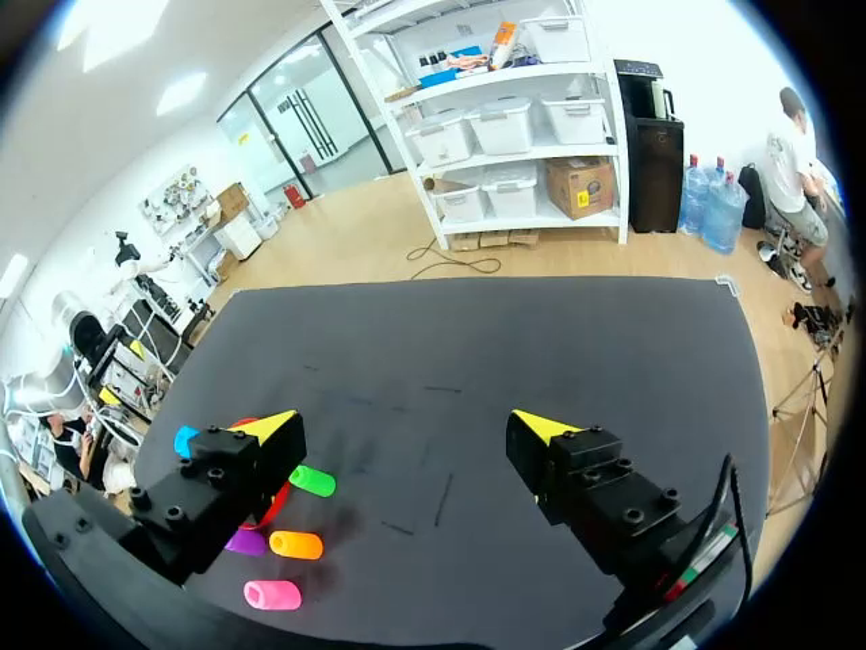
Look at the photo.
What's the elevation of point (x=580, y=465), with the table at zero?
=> approximately 191 millimetres
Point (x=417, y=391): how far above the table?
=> approximately 0 millimetres
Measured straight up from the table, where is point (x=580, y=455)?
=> approximately 194 millimetres
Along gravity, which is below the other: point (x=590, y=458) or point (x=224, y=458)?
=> point (x=590, y=458)
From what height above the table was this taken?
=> approximately 277 millimetres
